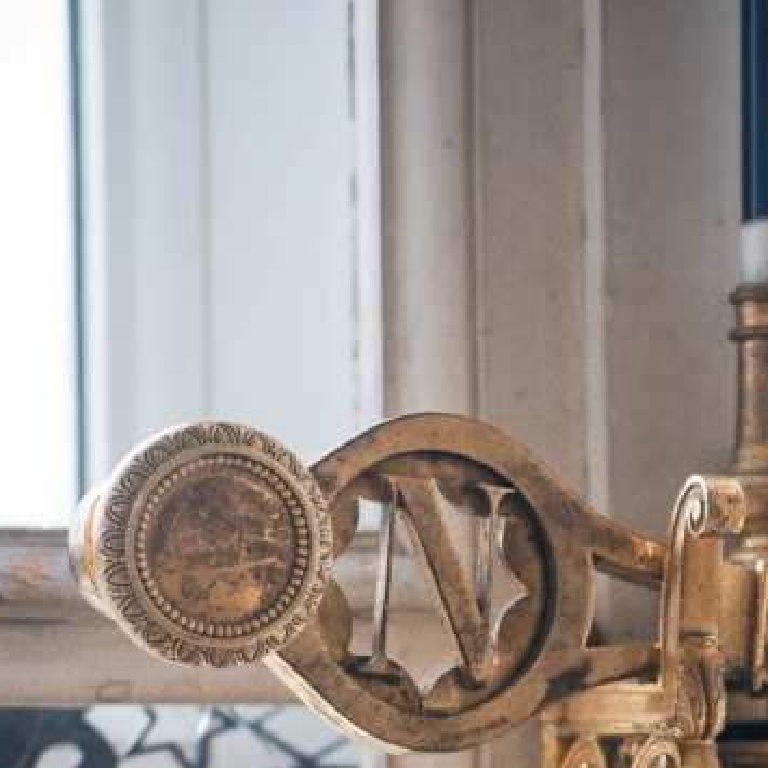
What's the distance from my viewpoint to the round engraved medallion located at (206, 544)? Approximately 20.3 inches
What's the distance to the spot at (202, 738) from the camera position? Approximately 25.1 inches
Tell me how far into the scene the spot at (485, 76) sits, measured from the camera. Approximately 25.2 inches
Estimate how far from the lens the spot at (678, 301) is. Approximately 25.5 inches
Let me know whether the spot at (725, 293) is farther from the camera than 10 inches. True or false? True
